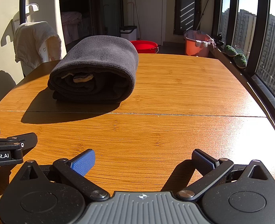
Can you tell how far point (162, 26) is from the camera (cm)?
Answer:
~217.1 cm
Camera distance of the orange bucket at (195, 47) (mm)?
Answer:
~1725 mm
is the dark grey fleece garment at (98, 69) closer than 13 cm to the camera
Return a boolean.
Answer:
false
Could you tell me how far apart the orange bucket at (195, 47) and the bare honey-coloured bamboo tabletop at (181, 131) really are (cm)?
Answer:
~190.4 cm
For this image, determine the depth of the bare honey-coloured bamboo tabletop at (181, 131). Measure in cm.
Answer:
~18.3 cm
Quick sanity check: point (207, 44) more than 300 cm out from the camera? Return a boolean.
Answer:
false
